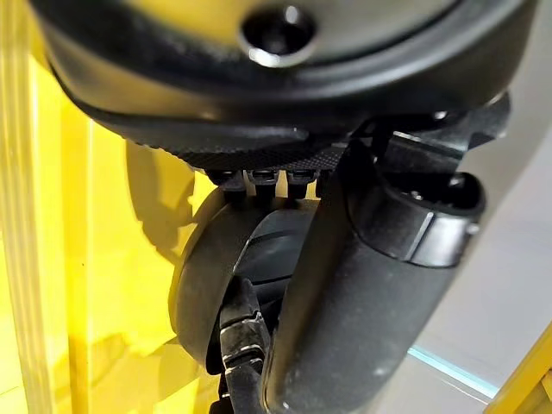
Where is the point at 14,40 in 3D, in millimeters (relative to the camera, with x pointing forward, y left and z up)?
(69, 76, 49)

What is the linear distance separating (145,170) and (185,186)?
2.2 cm

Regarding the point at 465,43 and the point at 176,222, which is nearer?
the point at 465,43

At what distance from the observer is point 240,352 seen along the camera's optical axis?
4.80 inches

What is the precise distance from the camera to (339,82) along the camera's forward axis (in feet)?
0.140

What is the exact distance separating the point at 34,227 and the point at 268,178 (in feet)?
0.314

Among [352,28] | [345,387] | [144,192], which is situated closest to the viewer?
[352,28]

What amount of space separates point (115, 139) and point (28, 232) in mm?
45

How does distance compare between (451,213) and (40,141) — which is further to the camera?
(40,141)

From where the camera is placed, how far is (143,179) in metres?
0.113

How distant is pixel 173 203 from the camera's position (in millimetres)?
130

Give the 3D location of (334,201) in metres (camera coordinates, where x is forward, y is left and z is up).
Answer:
(0.057, -0.010, 0.003)

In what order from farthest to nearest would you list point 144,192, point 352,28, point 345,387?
point 144,192, point 345,387, point 352,28

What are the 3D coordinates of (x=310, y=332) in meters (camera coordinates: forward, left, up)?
(0.062, -0.005, -0.027)

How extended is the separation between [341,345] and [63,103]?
0.107 m

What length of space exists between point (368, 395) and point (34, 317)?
5.26 inches

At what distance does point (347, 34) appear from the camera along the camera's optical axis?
39 mm

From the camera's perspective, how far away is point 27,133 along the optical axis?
0.258 ft

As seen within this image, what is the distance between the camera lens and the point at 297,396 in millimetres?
70

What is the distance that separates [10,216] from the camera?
0.311ft

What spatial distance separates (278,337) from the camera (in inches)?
2.94

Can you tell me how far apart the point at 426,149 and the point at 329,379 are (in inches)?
2.26

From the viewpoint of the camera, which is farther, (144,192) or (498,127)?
(144,192)
